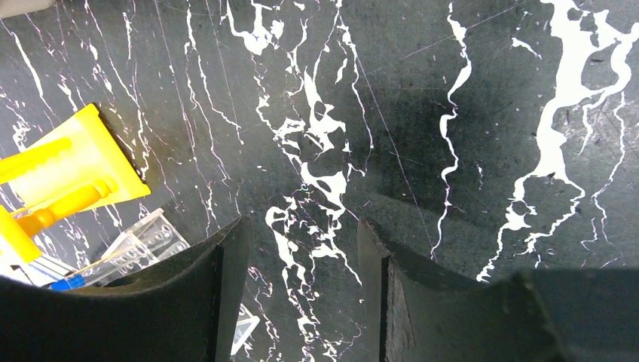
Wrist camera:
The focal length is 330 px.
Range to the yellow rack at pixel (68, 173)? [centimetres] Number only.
28.5
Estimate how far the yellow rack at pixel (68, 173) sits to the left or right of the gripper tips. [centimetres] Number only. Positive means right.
-21.3
